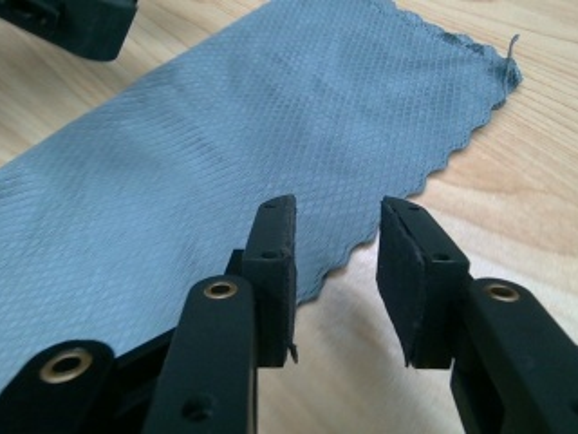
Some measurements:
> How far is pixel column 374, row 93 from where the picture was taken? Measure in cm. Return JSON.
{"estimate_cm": 16.9}
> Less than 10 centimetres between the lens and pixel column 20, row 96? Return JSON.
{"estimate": false}
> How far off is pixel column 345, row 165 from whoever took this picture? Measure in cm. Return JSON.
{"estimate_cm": 15.1}
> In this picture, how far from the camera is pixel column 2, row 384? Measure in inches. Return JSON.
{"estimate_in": 4.8}
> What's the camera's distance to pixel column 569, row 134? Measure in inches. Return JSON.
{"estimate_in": 5.9}
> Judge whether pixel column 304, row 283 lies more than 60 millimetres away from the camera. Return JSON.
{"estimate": true}
